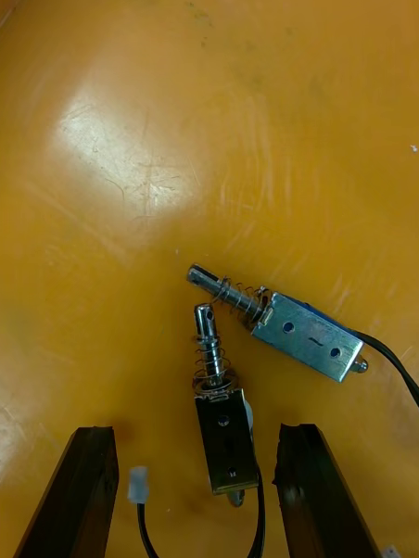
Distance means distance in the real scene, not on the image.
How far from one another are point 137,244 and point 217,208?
0.086 feet

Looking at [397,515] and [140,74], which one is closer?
[140,74]

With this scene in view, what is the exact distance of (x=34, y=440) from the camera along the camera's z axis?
11.2 centimetres

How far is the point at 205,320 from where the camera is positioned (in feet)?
0.336

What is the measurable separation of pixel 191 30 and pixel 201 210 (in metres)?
0.053

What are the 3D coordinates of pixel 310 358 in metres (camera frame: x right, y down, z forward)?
(0.027, 0.022, 0.101)

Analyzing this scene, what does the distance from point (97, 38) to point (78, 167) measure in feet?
0.125

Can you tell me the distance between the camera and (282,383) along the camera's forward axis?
0.117m

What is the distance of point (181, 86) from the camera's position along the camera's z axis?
105mm

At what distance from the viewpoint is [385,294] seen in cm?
11.7

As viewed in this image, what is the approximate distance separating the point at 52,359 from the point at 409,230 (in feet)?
0.386

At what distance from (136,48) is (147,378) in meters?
0.099

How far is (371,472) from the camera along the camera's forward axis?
4.81 inches

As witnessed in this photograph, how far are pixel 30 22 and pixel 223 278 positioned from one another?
0.304 ft

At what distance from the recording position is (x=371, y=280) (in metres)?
0.116

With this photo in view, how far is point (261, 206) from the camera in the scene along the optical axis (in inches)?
4.36

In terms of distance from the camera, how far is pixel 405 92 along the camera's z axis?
111 millimetres

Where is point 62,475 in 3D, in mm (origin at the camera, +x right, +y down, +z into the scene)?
(-34, 45, 85)

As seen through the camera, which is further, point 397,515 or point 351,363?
point 397,515

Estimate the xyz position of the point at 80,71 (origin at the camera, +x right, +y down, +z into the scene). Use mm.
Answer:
(-38, -61, 103)
